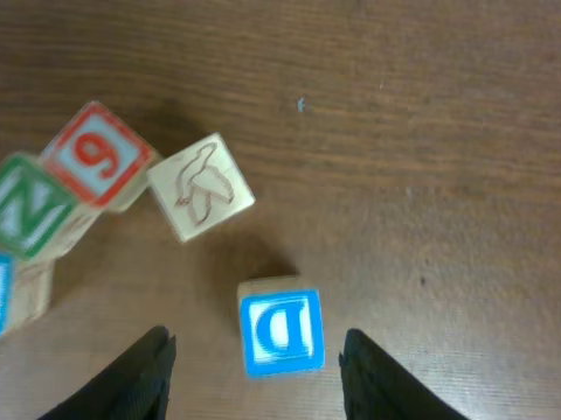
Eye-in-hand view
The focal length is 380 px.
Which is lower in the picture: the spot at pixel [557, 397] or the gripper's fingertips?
the spot at pixel [557, 397]
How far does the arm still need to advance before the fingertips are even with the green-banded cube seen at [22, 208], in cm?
5.4cm
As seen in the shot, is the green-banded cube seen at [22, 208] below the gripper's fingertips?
no
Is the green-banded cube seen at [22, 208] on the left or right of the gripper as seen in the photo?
left
